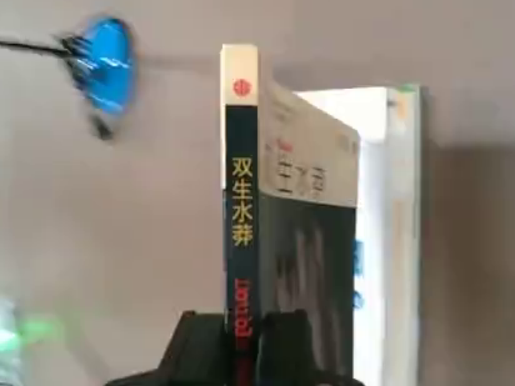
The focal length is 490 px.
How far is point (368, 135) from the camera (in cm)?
33.6
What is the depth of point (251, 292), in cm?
13.3
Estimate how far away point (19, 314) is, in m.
1.200
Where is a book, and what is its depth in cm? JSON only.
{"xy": [385, 115], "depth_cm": 32.5}
